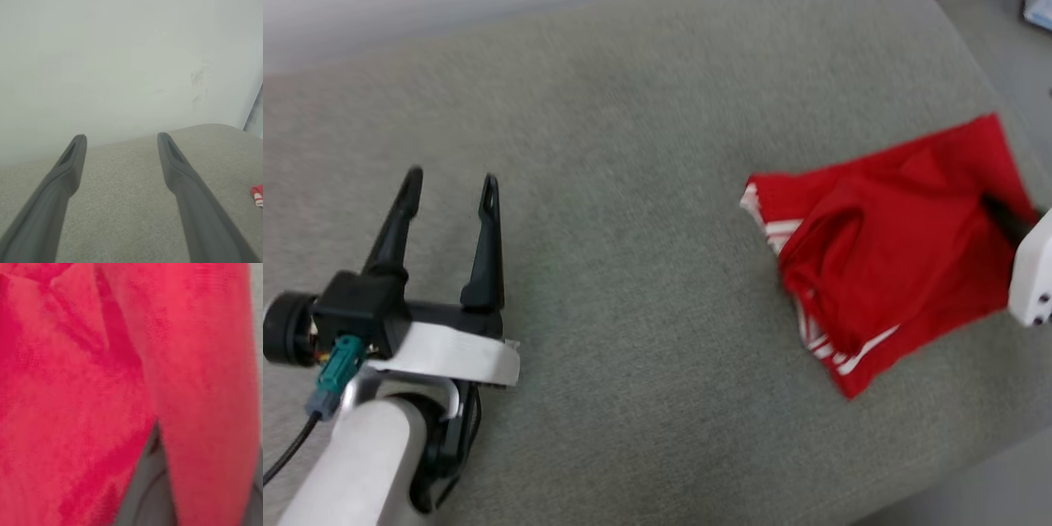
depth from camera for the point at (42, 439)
17.4 centimetres.
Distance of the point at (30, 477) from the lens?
17.2 centimetres.
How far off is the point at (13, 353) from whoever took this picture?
18.2 centimetres.
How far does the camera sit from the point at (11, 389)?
18.1 centimetres.
